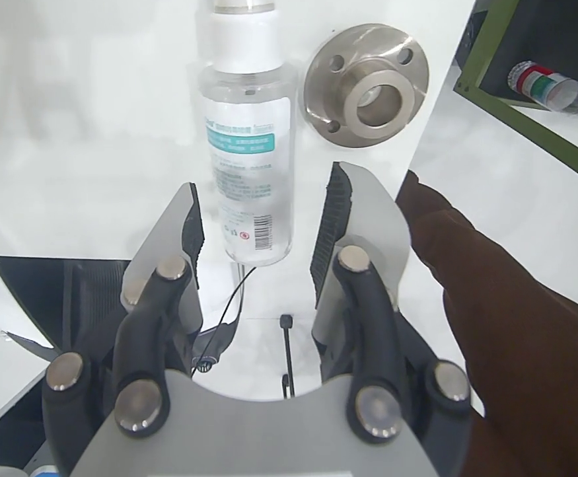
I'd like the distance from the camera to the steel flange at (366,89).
approximately 121 mm
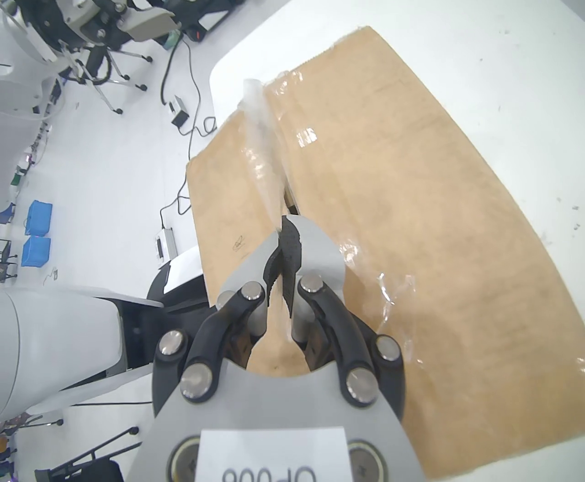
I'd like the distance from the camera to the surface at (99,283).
approximately 1868 mm
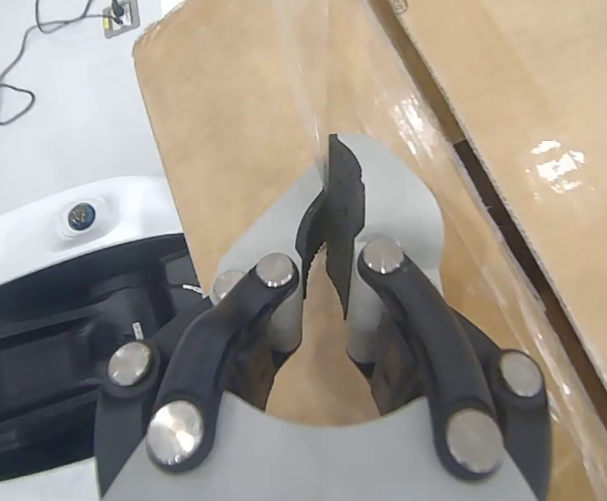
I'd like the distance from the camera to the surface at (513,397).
approximately 70 mm
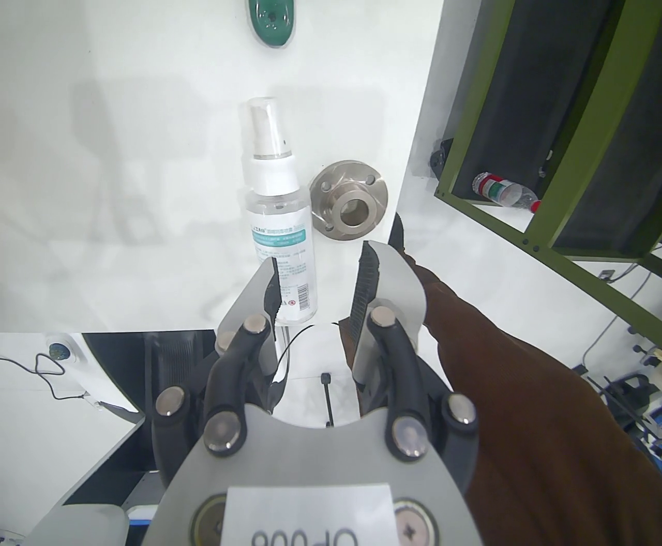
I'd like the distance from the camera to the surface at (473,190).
approximately 716 mm
